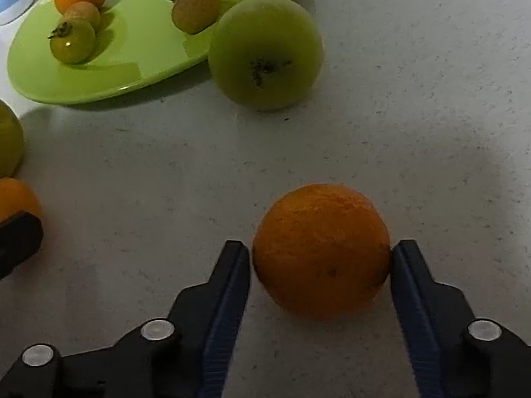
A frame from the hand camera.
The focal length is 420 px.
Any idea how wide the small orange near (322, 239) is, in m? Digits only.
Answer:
0.038
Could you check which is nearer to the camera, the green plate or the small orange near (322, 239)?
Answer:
small orange
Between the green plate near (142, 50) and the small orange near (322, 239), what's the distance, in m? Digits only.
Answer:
0.176
